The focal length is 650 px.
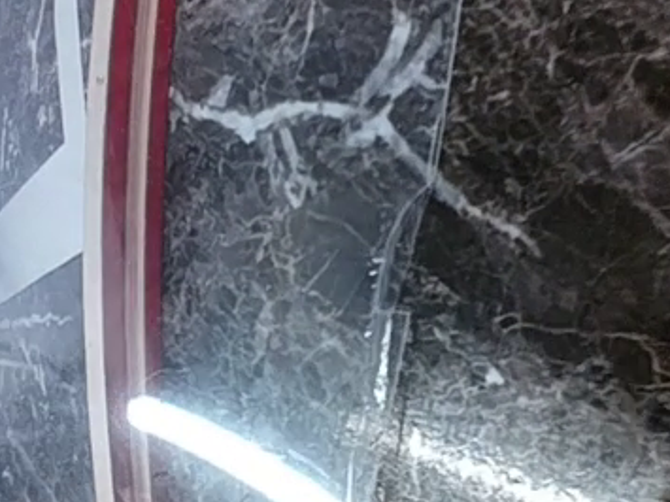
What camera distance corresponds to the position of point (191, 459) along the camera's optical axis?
0.21 m

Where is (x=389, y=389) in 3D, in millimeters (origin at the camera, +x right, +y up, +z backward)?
(12, -31, -141)

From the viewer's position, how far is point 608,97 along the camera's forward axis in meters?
0.10

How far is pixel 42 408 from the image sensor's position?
320 millimetres

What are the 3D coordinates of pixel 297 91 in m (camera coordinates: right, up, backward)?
(-0.009, 0.039, -0.155)

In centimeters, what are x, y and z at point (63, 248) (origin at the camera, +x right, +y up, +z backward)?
(-12.1, 0.1, -27.2)

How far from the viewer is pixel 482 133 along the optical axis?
119mm

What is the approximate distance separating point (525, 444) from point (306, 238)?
71 mm

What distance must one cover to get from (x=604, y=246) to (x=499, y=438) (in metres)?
0.04

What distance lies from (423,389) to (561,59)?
0.07 meters

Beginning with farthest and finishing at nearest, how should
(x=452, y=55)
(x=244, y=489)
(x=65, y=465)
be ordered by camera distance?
(x=65, y=465) > (x=244, y=489) > (x=452, y=55)

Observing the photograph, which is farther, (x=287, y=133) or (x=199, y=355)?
(x=199, y=355)

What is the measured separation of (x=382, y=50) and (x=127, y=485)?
17.2cm

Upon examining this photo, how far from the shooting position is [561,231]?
0.359 ft

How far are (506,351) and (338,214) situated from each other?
0.05 metres

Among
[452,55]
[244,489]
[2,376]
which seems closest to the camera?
[452,55]

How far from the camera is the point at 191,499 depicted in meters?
0.21

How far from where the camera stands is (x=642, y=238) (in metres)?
0.10

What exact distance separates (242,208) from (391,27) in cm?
6.6

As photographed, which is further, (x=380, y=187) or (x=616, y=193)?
(x=380, y=187)

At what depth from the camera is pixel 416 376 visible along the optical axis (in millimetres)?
135

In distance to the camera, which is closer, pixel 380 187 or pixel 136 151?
pixel 380 187

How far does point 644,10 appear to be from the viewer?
0.308ft
